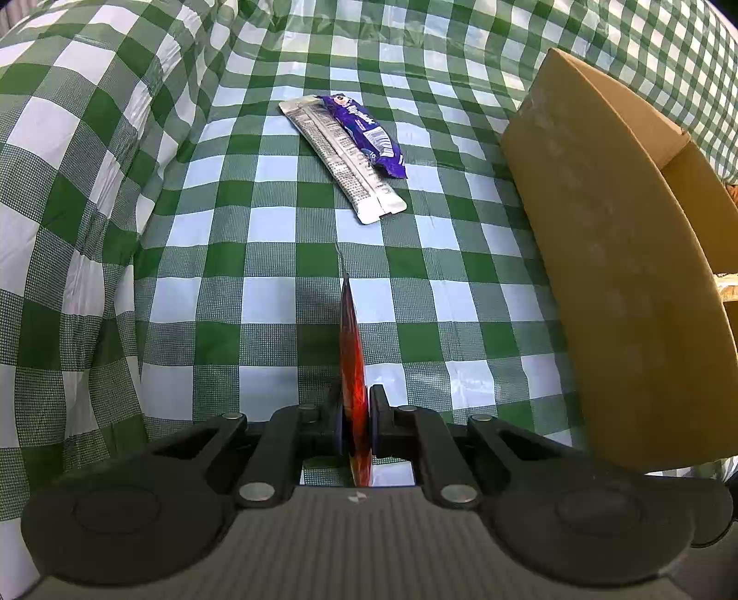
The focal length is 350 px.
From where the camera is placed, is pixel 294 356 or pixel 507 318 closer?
pixel 294 356

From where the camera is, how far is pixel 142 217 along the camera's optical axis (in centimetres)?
18.4

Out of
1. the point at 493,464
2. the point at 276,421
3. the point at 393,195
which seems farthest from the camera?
the point at 393,195

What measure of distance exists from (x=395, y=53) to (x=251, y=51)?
17.9 centimetres

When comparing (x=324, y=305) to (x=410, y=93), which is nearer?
(x=324, y=305)

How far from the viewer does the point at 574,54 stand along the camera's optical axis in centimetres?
34.2

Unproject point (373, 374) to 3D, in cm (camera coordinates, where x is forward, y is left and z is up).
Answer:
(19.3, -0.8, -3.6)

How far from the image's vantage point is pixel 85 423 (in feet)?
0.389

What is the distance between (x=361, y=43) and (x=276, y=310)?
1.198ft

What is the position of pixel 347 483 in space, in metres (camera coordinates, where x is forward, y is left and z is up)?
(0.162, 0.006, -0.090)

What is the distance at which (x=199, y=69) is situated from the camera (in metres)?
0.228

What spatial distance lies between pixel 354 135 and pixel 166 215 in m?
0.161

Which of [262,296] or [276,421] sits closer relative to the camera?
[276,421]

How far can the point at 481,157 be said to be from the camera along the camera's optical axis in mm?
299

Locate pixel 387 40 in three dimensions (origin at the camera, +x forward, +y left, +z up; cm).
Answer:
(33.7, -3.6, 34.5)

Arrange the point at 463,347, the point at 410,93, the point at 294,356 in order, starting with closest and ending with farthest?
the point at 294,356, the point at 463,347, the point at 410,93

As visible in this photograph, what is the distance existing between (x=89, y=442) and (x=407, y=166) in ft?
0.973

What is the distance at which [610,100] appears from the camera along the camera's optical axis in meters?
0.239

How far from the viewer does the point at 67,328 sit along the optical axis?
112 millimetres

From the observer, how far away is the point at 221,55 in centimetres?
25.9

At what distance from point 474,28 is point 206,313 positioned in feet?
1.577

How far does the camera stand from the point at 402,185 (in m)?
0.262

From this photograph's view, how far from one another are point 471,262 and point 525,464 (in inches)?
7.78
